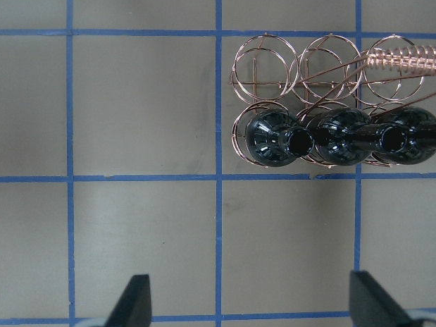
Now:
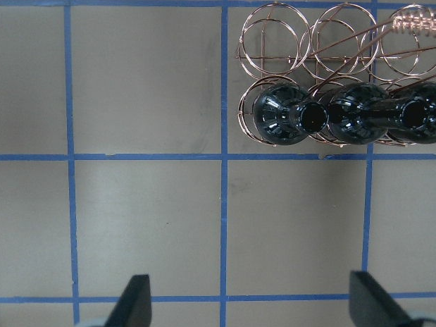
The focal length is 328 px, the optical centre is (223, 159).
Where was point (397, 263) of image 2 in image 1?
[388, 280]
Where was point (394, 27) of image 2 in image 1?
[368, 63]
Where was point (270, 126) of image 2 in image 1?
[262, 149]
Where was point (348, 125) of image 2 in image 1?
[334, 147]
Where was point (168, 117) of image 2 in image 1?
[165, 139]
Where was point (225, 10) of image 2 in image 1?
[219, 40]
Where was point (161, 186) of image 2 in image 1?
[158, 206]
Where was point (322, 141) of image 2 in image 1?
[311, 162]
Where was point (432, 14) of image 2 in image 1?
[402, 52]
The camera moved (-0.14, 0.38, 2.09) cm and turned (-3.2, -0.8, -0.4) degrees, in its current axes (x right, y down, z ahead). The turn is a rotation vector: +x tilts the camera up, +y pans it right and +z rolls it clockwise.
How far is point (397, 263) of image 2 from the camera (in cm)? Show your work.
Match in image 1: (388, 280)
Lens distortion: small
Without the rotation = (388, 280) rotated by (3.2, 0.8, 0.4) degrees = (390, 261)
Shift in x = 390 - 397 = -7 px, too small to triangulate
Depth by eye ≈ 55.4 cm
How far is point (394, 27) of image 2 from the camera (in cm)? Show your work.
Match in image 1: (368, 63)
Lens distortion: small
Without the rotation = (368, 63) rotated by (3.2, 0.8, 0.4) degrees = (377, 43)
Shift in x = 377 - 394 = -17 px
Pixels from centre = 377 - 223 = 154 px
Depth = (focal length * move right - pixels from centre * move ahead) / shift = (328 * (-0.14) - 154 * 2.09) / (-17) = (-45.92 - 321.86) / (-17) = -367.78 / (-17) = 21.6 cm
